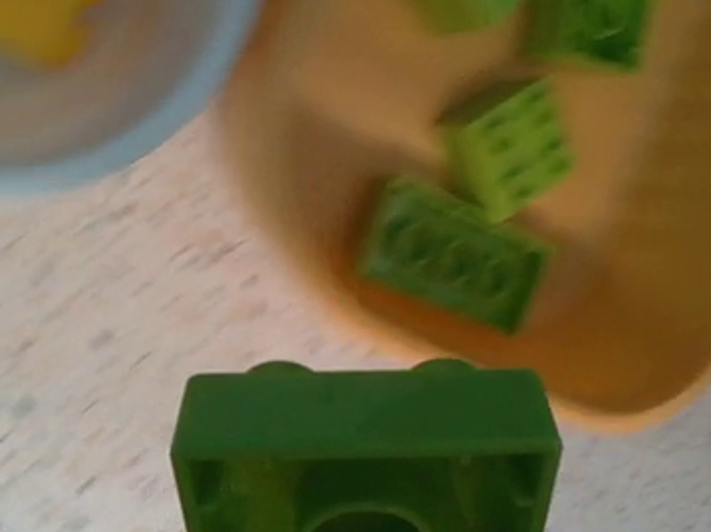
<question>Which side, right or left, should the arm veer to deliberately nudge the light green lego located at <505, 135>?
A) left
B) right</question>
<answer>B) right</answer>
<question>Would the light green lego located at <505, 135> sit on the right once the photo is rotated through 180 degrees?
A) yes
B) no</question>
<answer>B) no</answer>
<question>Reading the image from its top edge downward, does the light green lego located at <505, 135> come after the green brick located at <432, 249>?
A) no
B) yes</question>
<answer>A) no</answer>
